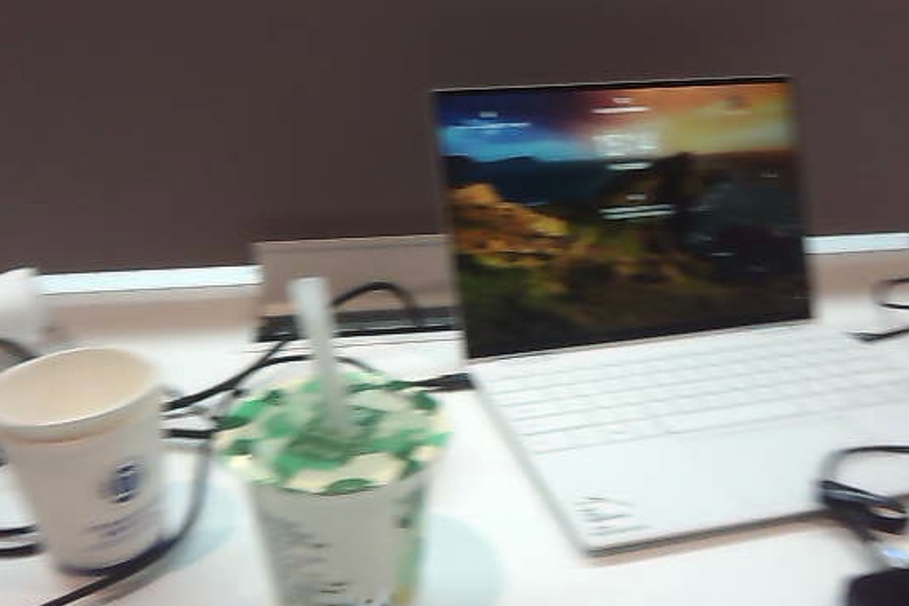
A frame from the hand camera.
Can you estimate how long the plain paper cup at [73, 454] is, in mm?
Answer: 103 millimetres
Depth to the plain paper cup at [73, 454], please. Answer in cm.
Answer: 31.5 centimetres
